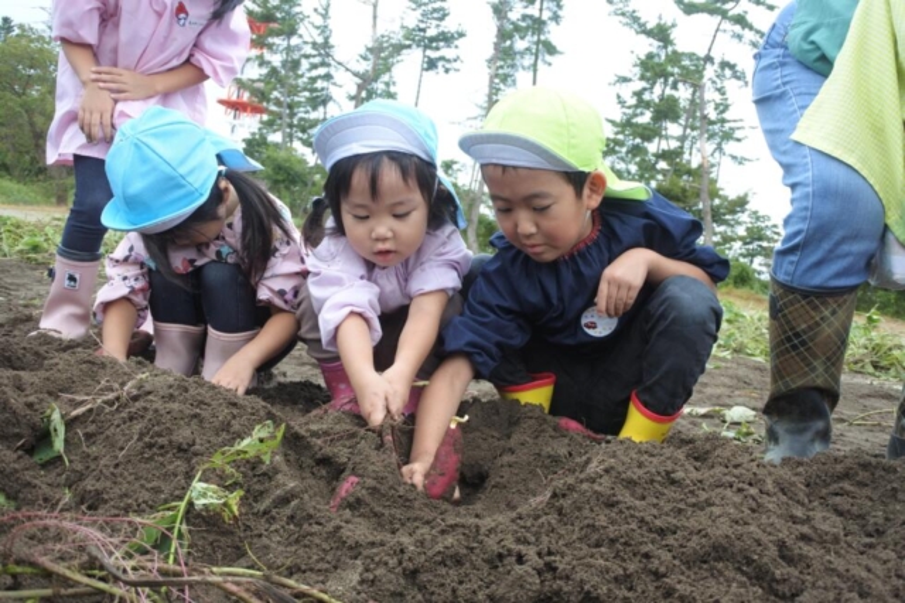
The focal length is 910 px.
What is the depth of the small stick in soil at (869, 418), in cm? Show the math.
Edges: (847, 420), (891, 420)
Actual size ~ 18.0 cm
Size in the image = 891 - 847 = 44 px
Distance = focal length * actual size / size in the image = 910 * 18.0 / 44 = 372.3 cm
